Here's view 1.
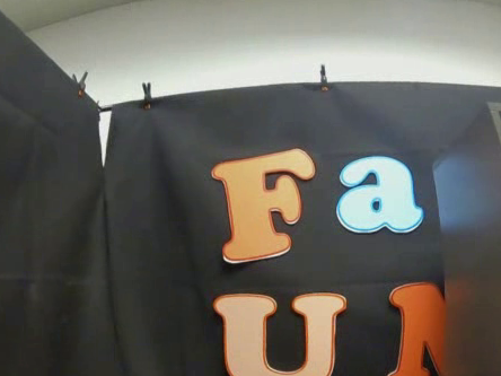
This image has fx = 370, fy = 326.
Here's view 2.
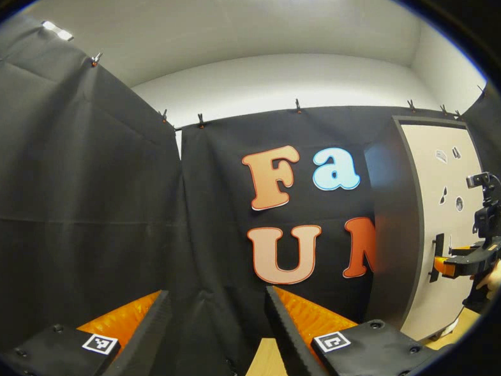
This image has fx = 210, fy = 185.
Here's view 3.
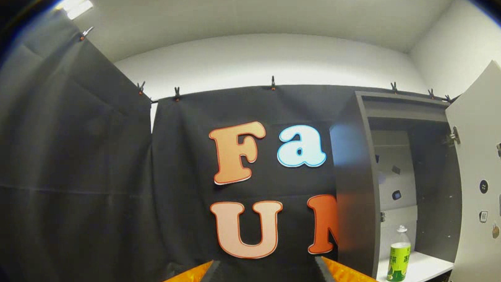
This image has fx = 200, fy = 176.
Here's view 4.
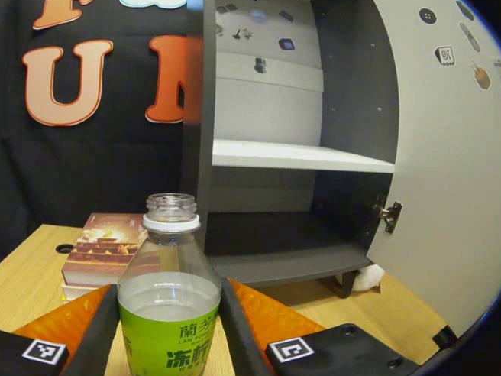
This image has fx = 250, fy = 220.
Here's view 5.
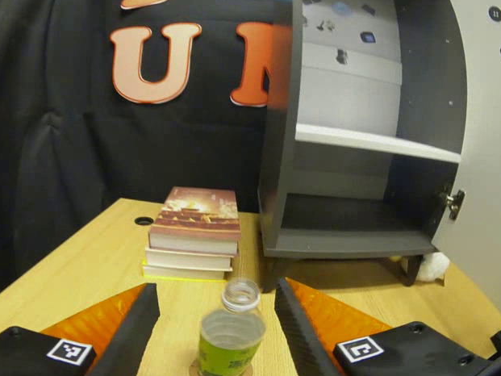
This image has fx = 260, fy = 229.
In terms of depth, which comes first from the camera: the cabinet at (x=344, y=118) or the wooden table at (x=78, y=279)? wooden table
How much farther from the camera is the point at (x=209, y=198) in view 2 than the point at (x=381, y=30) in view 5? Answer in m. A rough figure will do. 0.51
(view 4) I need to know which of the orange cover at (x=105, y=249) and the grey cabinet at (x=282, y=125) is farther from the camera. grey cabinet
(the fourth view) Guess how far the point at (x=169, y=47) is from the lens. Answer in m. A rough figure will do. 0.61
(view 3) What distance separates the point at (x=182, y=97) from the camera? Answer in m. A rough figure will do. 1.22
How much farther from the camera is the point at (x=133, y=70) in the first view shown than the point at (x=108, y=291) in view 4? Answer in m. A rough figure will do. 1.88
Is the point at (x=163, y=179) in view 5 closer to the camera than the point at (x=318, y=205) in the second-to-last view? No.
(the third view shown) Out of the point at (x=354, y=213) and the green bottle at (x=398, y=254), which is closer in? green bottle at (x=398, y=254)
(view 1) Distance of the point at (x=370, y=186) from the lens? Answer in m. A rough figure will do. 0.97
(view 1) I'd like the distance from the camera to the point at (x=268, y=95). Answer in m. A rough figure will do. 1.16
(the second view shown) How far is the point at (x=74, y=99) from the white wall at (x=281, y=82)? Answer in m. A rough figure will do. 1.94
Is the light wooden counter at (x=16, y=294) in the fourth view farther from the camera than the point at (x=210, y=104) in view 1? No.
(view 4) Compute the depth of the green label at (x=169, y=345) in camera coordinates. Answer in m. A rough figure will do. 0.11
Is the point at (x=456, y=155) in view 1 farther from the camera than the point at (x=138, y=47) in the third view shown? No.
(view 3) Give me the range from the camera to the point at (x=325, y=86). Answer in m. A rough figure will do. 1.13
